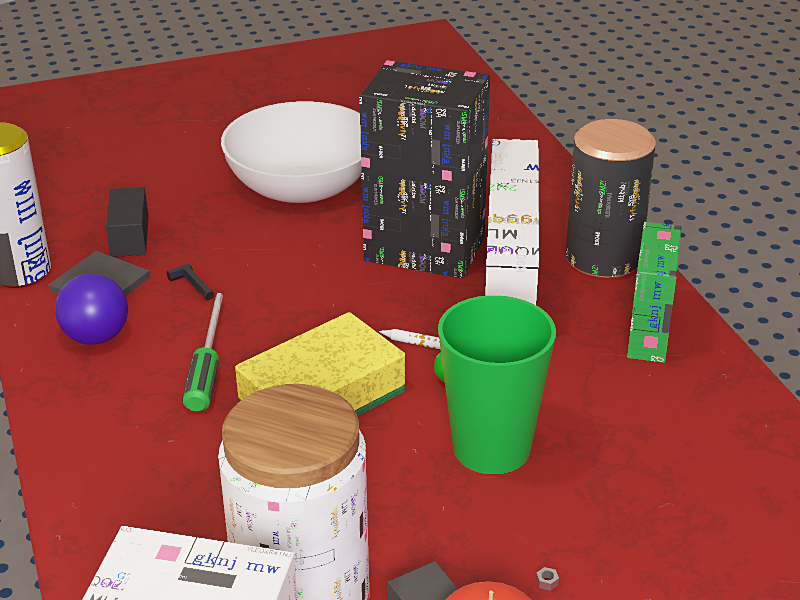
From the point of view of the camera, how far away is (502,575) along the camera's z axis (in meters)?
0.90

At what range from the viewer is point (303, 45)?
61.12 inches

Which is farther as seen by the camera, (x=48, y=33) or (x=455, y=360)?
(x=48, y=33)

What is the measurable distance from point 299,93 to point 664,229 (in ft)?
1.69

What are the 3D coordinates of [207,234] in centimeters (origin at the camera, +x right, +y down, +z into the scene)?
(-17.3, -5.9, 123.2)

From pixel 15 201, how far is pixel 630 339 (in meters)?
0.51

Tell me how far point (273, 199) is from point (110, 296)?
0.824 ft

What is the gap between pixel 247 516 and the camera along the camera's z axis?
78.7cm

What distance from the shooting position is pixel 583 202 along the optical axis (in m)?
1.14

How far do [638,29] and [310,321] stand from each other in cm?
236.9

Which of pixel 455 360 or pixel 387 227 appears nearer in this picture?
pixel 455 360

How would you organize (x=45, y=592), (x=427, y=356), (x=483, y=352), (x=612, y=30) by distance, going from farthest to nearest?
1. (x=612, y=30)
2. (x=427, y=356)
3. (x=483, y=352)
4. (x=45, y=592)

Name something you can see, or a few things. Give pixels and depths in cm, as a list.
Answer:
- nut (547, 574): 89.1 cm

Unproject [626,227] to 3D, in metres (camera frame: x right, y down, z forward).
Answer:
(0.188, -0.060, 1.139)

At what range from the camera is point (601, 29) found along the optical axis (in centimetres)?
330.4

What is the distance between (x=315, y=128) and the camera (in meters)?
1.33

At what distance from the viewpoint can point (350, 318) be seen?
106.3cm

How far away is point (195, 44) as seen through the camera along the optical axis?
3250mm
